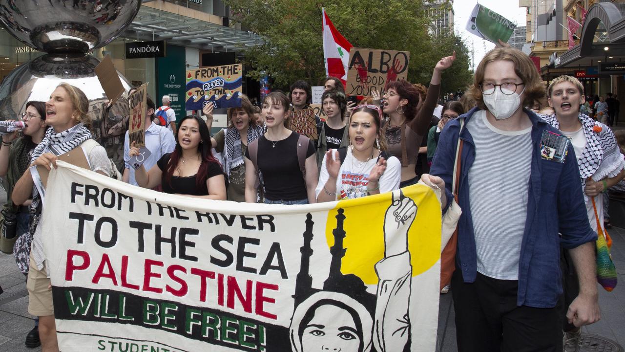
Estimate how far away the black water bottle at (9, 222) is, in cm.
415.2
